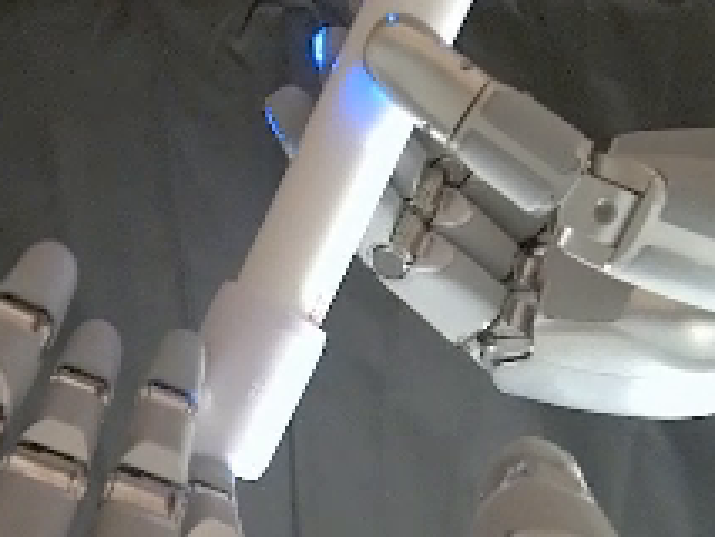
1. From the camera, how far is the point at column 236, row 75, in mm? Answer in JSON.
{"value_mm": 614}
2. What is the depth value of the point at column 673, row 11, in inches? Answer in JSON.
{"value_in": 32.8}
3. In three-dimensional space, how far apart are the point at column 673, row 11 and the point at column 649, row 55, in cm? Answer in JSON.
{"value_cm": 4.3}
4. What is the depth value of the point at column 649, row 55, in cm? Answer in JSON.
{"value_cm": 82.3}
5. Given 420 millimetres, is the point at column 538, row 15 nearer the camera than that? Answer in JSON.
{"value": false}
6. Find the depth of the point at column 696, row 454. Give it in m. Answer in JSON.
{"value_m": 0.897}
